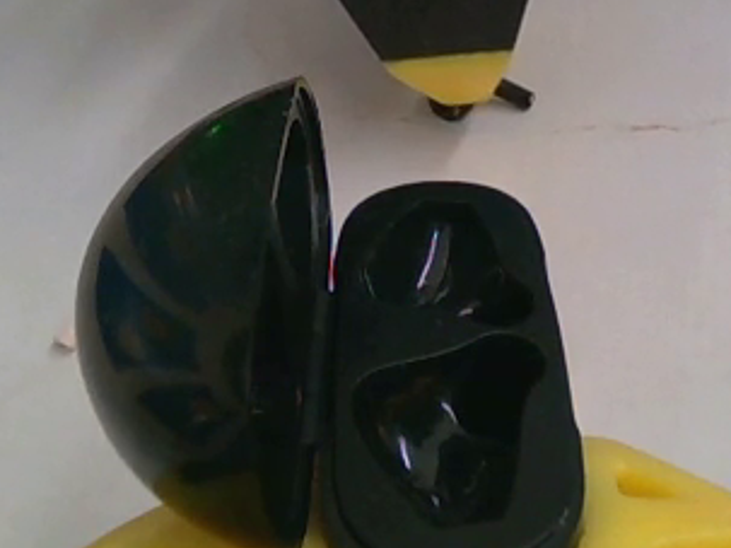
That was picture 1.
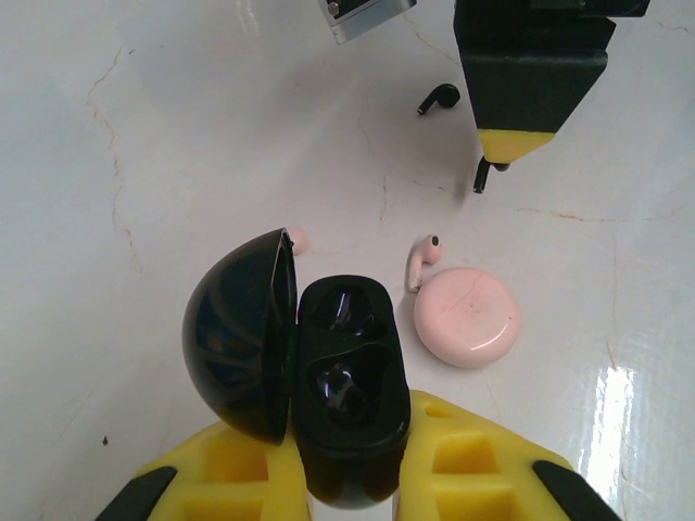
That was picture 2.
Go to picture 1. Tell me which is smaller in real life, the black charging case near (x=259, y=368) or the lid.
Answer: The lid.
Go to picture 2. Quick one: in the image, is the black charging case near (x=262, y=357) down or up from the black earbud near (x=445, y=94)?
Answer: Down.
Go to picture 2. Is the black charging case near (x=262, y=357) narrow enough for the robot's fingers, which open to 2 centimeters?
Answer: No.
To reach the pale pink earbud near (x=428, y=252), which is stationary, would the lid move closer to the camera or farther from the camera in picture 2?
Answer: Farther.
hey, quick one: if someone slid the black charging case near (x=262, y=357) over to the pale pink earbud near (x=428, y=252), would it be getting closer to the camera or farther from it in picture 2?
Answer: Farther.
